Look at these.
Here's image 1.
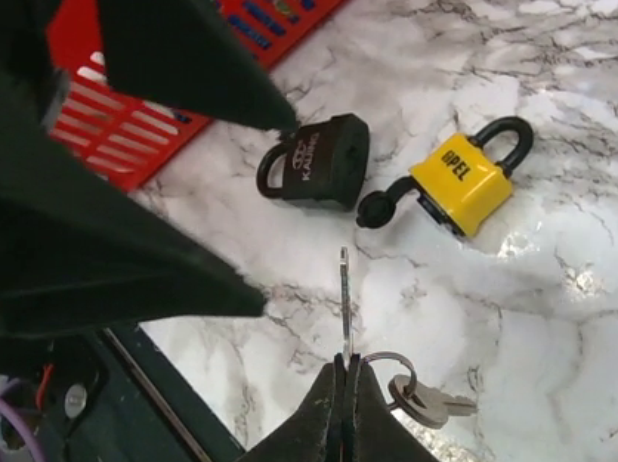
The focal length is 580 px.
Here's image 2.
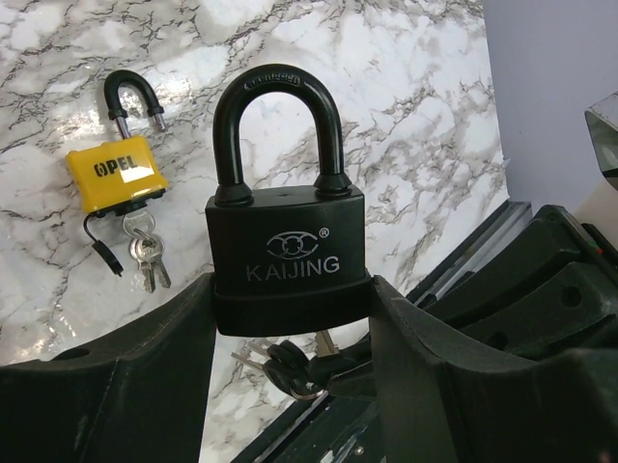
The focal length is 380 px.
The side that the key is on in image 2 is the left.
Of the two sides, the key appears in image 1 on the right.
